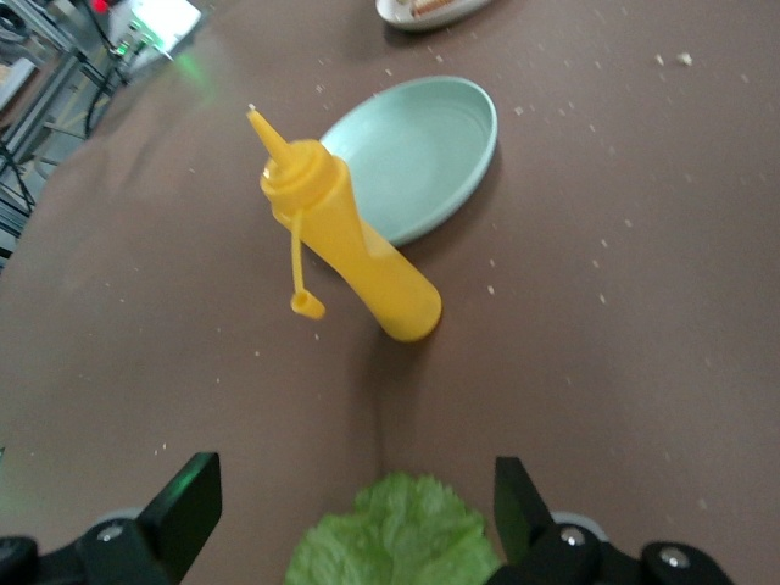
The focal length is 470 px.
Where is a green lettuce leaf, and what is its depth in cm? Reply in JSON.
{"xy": [396, 542], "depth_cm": 25.3}
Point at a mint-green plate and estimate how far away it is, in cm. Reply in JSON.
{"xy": [422, 152], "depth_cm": 42.5}
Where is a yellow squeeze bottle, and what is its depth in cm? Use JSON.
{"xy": [352, 250], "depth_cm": 26.6}
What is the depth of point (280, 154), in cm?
22.4
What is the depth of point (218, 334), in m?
0.43
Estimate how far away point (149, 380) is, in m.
0.45
